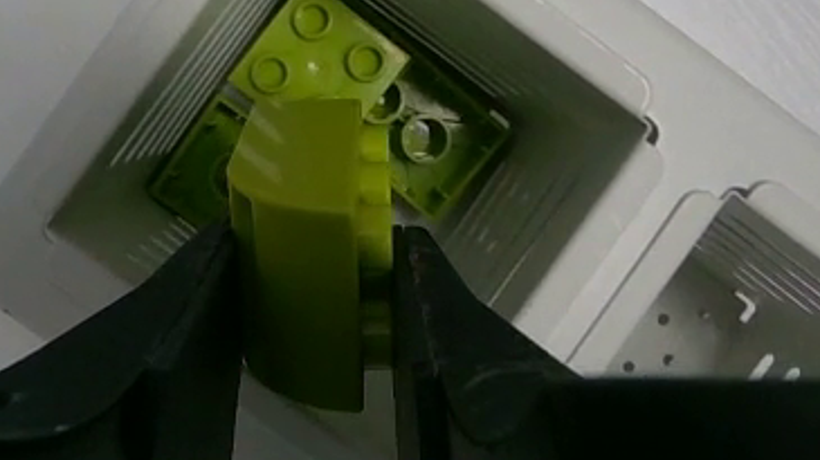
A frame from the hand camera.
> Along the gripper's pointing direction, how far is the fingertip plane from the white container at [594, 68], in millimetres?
24 mm
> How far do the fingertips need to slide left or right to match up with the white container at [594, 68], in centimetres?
right 4.6 cm
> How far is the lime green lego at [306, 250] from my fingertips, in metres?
0.025 m
